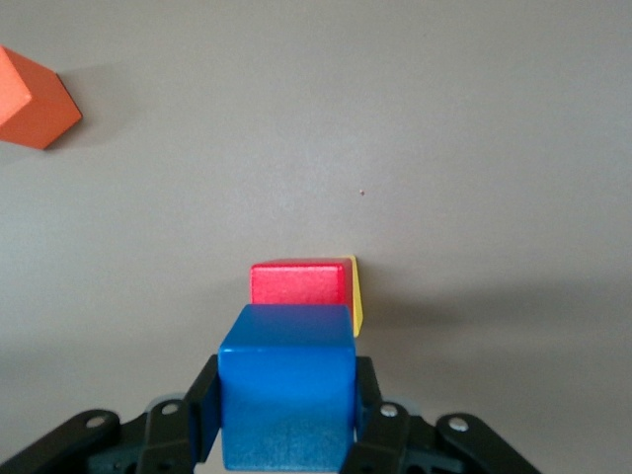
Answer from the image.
What is the Euclidean distance between the red block near column 299, row 284 and the blue block near column 286, row 385?
A) 63.3 cm
B) 6.0 cm
C) 28.9 cm
D) 13.2 cm
Answer: B)
By what amount is pixel column 115, row 276 deeper than the red block near column 299, row 284?
A) 13.2 cm
B) 6.1 cm
Answer: A)
What is the depth value of the blue block near column 286, row 385?
A) 13.4 cm
B) 7.4 cm
Answer: A)
is pixel column 211, row 288 further away than 70 cm from cam
A) Yes
B) No
Answer: B)
the depth at pixel column 156, row 438?
A) 5.6 cm
B) 10.2 cm
Answer: B)
Which object, pixel column 576, row 100 or pixel column 54, row 22, has more distance to the camera?
A) pixel column 576, row 100
B) pixel column 54, row 22
Answer: B)
